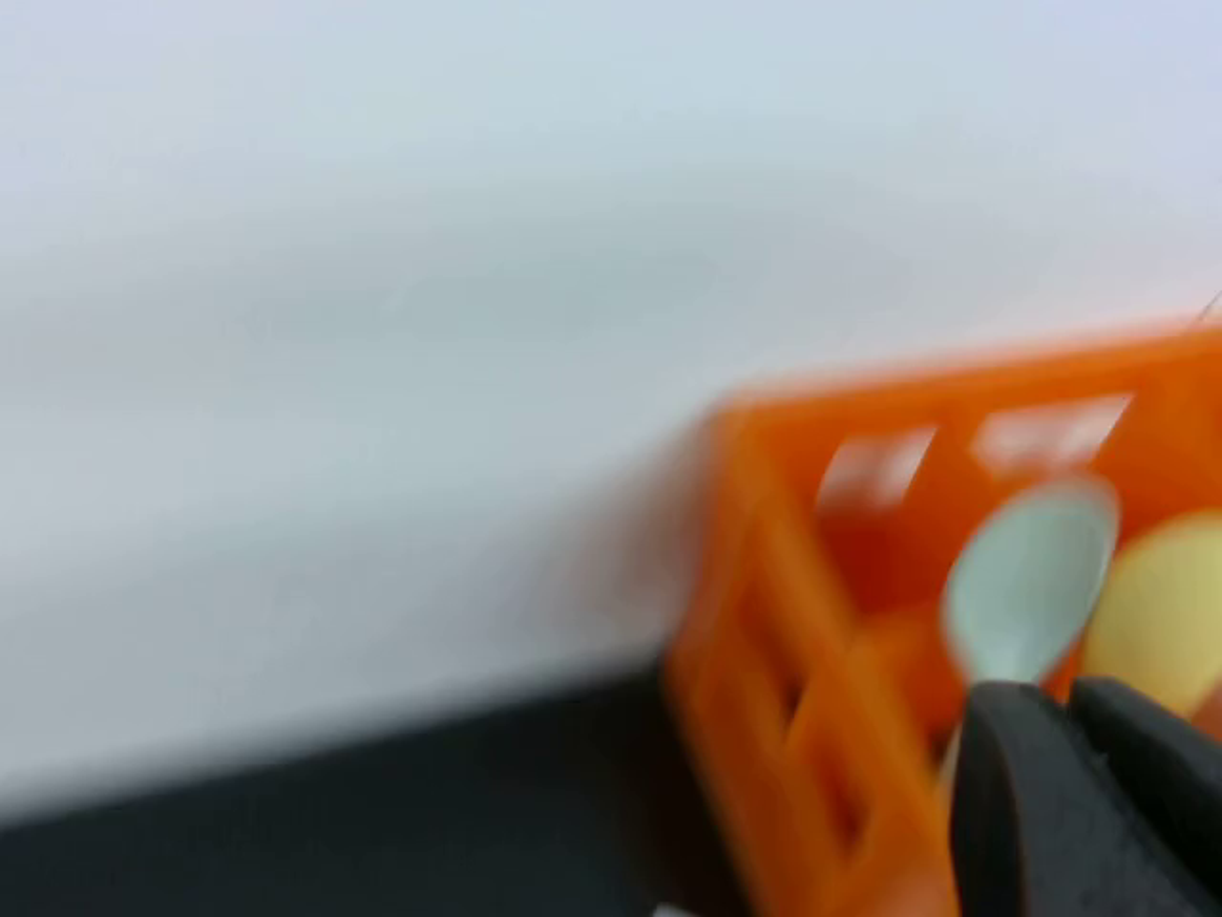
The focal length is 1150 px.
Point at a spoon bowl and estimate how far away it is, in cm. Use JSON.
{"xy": [1032, 575], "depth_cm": 26.1}
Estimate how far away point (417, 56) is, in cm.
20.1
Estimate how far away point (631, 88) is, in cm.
22.0
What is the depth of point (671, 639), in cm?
41.3
